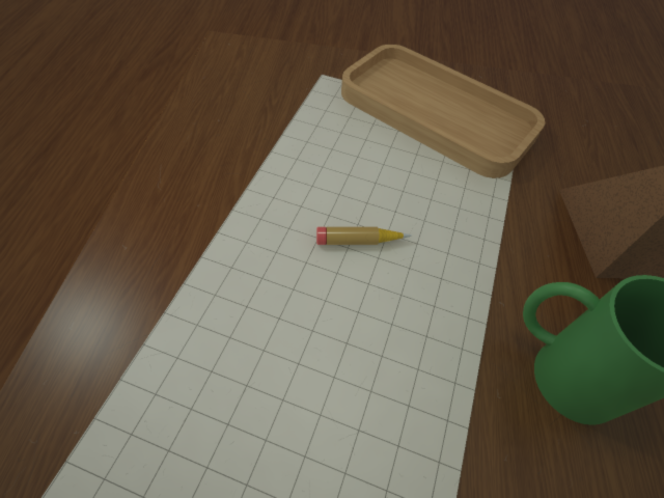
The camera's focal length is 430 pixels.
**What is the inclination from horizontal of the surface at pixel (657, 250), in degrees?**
90

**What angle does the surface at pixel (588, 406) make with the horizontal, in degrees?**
90

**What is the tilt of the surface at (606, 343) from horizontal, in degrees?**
90

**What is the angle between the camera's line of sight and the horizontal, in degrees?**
55

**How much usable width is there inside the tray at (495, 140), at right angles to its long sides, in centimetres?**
10.9

